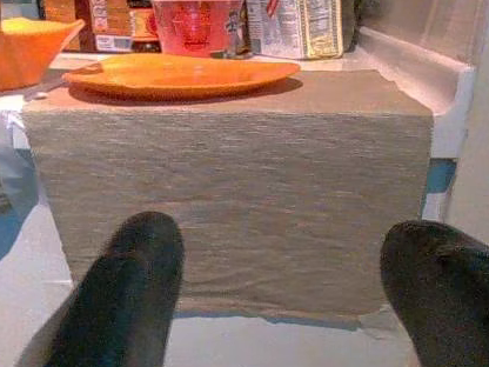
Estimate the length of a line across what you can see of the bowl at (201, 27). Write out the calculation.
Physical size ≈ 11.4 cm
Edges: (156, 27), (239, 27)
Apparent size = 239 - 156 = 83 px
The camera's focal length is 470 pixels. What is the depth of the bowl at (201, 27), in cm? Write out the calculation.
Depth = focal length * physical size / apparent size = 470 * 11.4 / 83 = 64.6 cm
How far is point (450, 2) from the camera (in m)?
0.406
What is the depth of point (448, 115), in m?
0.366
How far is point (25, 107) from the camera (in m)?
0.396
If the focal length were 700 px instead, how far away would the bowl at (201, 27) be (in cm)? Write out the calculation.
Depth = focal length * physical size / apparent size = 700 * 11.4 / 83 = 96.1 cm
